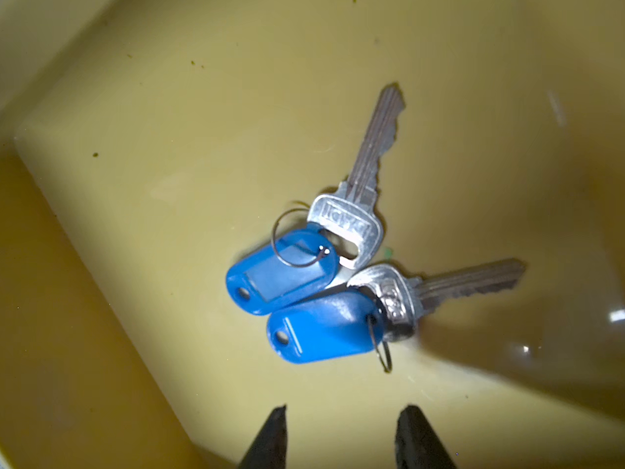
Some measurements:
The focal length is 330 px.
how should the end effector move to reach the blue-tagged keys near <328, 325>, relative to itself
Left: 7 mm; up: 10 mm; forward: 30 mm
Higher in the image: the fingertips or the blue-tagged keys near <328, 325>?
The blue-tagged keys near <328, 325>
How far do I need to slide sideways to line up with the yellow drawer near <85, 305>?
Left: 116 mm
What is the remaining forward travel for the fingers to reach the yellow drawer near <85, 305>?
57 mm
